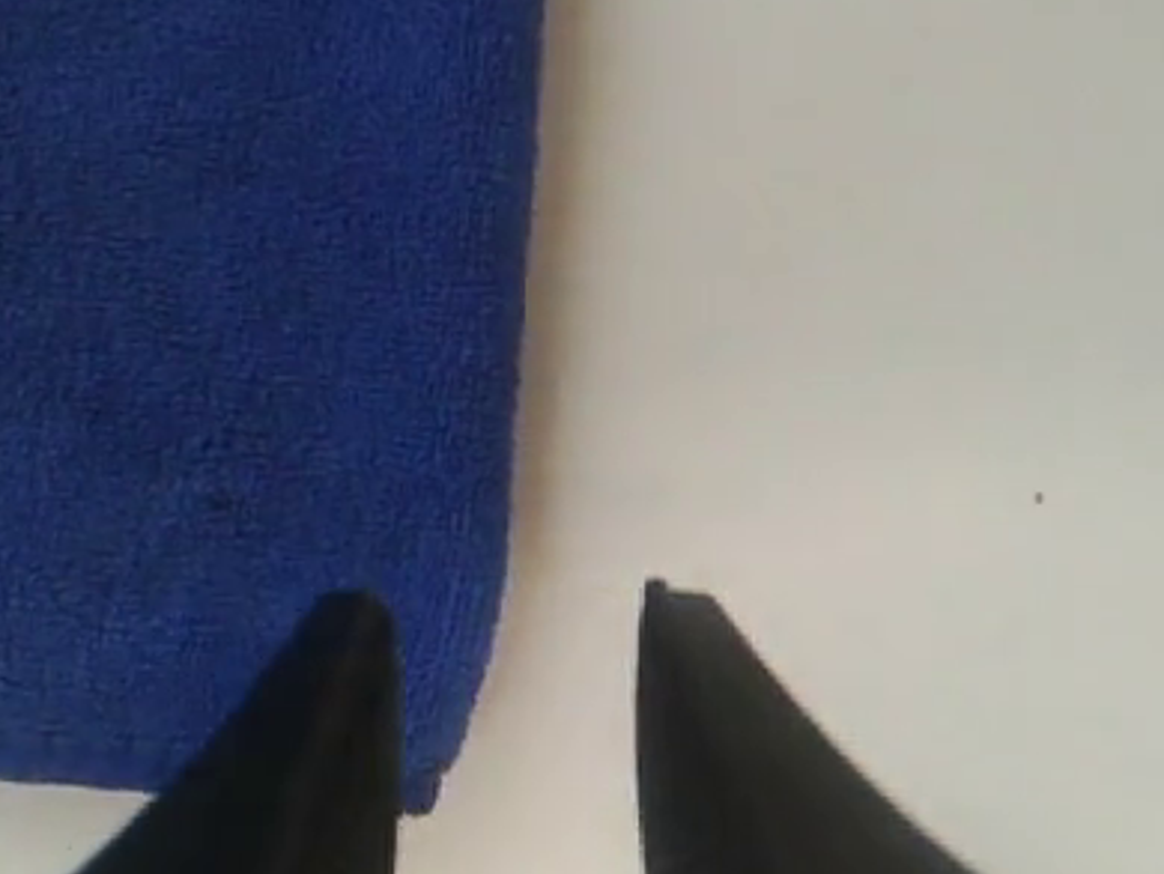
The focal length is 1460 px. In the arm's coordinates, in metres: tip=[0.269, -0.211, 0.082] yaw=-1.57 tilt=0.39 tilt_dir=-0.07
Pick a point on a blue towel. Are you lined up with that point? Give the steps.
Blue towel: pixel (46, 28)
Spot straight below the gripper: (496, 586)
Gap right in the image ≈ -0.054 m
Gap up in the image ≈ 0.067 m
Image right, in the arm's axes = (cos(yaw), sin(yaw)) = (cos(-1.57), sin(-1.57)) = (0.001, -1.000)
Image up, in the arm's axes = (-sin(yaw), cos(yaw)) = (1.000, 0.001)
Move = gap right * image right + gap up * image up = -0.054 * (0.001, -1.000) + 0.067 * (1.000, 0.001) = (0.067, 0.054) m
Target = tip + move = (0.269, -0.211) + (0.067, 0.054) = (0.336, -0.157) m
Distance to move = sqrt(0.067^2 + 0.054^2) = 0.086 m
Lined up (within 0.02 m)? 0.086 >= 0.02, so no
